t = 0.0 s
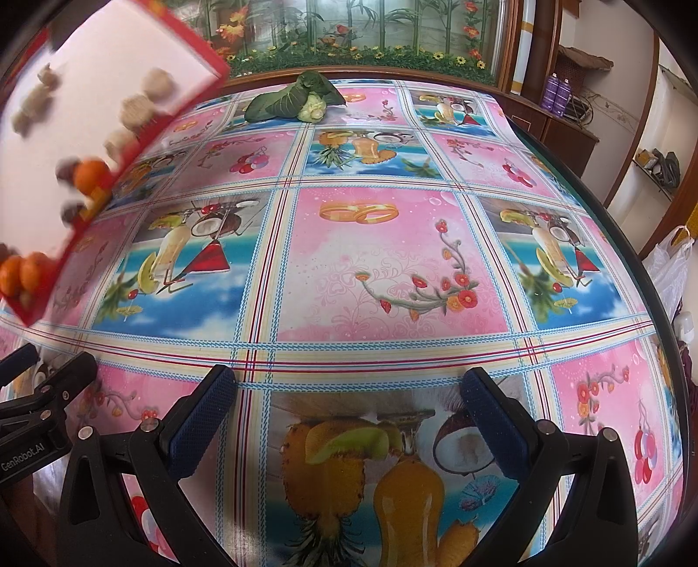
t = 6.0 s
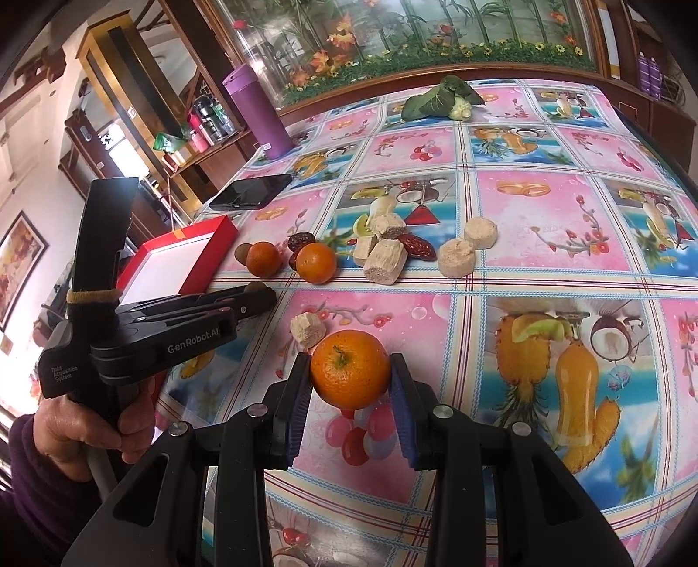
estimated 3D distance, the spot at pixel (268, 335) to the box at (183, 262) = 8.8 in
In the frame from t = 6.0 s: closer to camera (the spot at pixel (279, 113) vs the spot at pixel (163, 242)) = The spot at pixel (163, 242)
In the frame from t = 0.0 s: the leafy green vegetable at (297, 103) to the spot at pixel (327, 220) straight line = 8.6 in
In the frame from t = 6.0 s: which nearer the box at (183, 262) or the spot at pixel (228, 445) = The spot at pixel (228, 445)
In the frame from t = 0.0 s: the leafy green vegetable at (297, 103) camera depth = 10.7 in
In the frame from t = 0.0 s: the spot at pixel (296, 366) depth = 4.5 in
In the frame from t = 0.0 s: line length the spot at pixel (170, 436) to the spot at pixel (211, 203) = 7.2 in
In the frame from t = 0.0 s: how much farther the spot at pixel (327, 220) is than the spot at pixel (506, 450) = 4.3 in
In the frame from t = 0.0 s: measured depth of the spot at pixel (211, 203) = 7.4 in
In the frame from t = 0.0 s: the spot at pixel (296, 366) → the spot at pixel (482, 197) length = 7.7 in
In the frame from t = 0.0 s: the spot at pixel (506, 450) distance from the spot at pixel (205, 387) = 4.2 in
